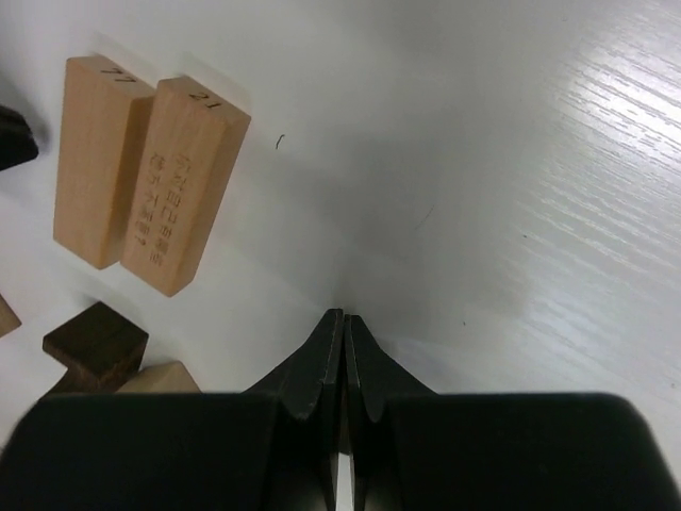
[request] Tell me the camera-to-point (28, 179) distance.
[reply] Roughly 17.5 cm from the viewpoint.
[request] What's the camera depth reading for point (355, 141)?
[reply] That's 12.1 cm.
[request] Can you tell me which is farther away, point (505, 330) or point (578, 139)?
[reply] The more distant is point (505, 330).
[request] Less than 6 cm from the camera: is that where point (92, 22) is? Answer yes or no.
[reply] no
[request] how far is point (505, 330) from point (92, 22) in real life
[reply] Around 16.5 cm, point to point.
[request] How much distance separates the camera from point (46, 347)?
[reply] 17.4 cm from the camera.
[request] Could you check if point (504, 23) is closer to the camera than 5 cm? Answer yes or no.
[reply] no
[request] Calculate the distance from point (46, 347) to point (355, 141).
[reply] Around 15.6 cm, point to point.
